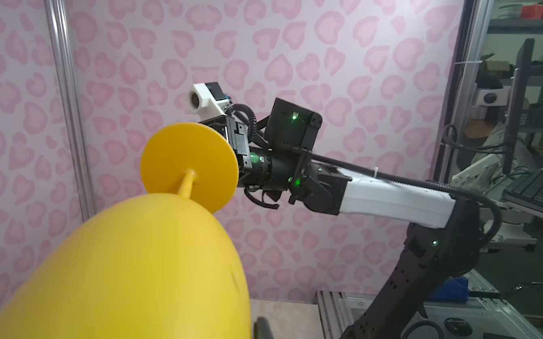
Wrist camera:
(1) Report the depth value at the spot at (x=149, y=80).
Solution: 73.0 cm
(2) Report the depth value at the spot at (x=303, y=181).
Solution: 38.7 cm
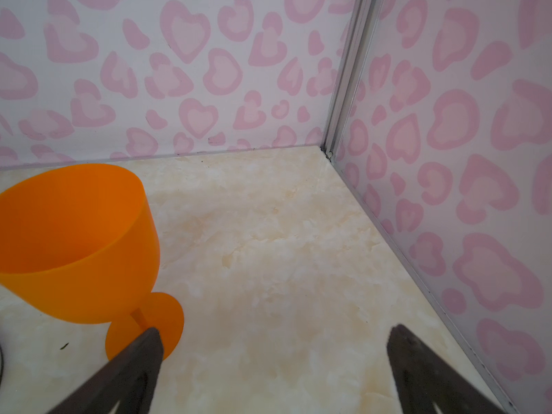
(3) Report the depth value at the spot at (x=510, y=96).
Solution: 25.4 cm
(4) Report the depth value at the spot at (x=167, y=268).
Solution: 29.1 cm
